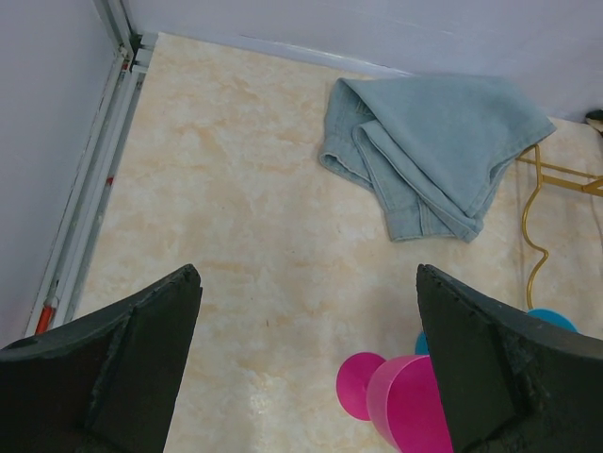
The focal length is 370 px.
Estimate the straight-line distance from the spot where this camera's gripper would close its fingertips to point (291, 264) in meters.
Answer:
0.313

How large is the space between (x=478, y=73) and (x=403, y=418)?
51.5 centimetres

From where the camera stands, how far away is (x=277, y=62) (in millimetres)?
548

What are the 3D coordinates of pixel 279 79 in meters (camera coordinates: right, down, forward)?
(-0.040, -0.216, 0.540)

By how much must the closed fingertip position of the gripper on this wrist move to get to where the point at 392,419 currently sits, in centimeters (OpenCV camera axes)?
(6.3, 12.3, 12.2)

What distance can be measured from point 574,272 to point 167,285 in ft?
1.971

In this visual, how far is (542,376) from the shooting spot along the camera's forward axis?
68 millimetres

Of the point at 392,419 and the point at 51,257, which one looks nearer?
the point at 392,419

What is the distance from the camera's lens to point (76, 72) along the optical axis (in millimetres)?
457

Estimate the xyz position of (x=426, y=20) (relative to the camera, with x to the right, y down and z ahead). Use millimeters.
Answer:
(162, -278, 491)

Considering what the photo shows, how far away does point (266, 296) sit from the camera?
0.444 m

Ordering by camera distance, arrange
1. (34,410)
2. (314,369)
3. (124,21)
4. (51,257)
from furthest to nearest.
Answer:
(124,21), (51,257), (314,369), (34,410)

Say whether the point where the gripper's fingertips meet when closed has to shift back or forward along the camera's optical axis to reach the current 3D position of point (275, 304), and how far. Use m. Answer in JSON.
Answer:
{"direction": "forward", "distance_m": 0.294}

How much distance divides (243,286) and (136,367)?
0.351 meters

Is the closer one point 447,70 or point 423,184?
point 423,184

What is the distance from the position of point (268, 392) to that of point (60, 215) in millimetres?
347

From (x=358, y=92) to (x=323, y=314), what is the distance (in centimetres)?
30.6

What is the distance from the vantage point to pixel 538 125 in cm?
51.9

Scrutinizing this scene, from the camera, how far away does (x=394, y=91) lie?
541mm

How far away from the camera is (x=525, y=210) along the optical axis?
1.748 ft

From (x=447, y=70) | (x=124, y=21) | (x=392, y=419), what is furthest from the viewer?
(x=447, y=70)

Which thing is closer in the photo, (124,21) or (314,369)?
(314,369)

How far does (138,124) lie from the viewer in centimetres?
48.1

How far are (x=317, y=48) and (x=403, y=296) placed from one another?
15.10 inches

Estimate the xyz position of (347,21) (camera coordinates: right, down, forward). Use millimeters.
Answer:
(56, -284, 504)

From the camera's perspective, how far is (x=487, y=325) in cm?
8.9

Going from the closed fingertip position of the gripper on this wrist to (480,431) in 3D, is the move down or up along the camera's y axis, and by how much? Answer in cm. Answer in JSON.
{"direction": "down", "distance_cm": 3.4}
